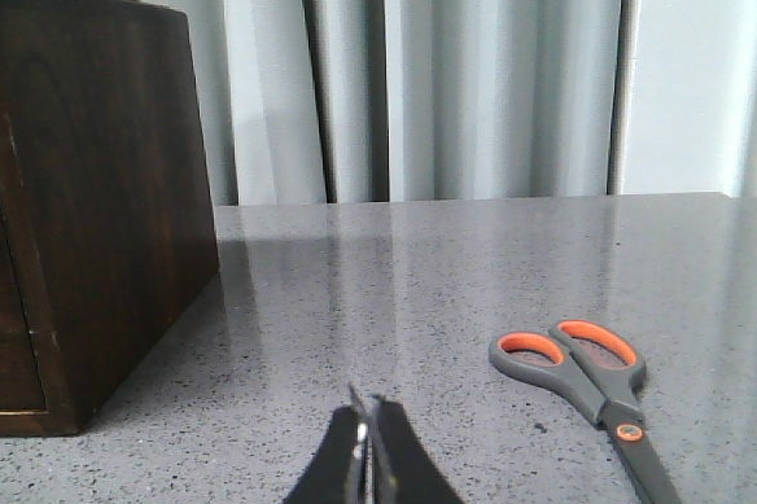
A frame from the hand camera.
the scissors side-to-side offset: 0.118 m right.
fingertip plane to the scissors: 0.168 m.
